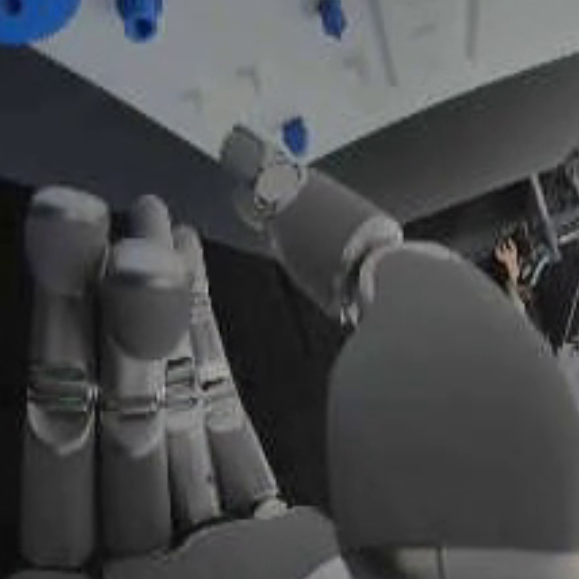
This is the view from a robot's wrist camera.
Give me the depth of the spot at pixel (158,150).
Approximately 280 millimeters.

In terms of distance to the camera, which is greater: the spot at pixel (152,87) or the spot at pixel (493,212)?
That's the spot at pixel (493,212).

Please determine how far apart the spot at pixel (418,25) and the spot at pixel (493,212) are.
Approximately 1471 millimeters.

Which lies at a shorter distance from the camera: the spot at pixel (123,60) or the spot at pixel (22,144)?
Looks like the spot at pixel (123,60).

